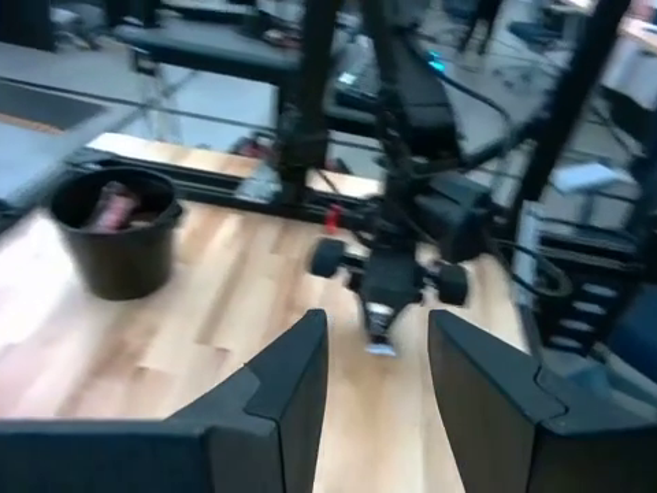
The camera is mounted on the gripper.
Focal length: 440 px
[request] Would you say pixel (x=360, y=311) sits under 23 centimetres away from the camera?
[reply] no
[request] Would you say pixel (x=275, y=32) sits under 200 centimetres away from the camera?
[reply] yes
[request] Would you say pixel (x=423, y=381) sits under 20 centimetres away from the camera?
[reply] no
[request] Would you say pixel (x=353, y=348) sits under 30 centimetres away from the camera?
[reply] no
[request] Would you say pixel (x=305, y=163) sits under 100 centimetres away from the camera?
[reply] yes
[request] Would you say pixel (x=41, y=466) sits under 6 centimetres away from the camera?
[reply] yes
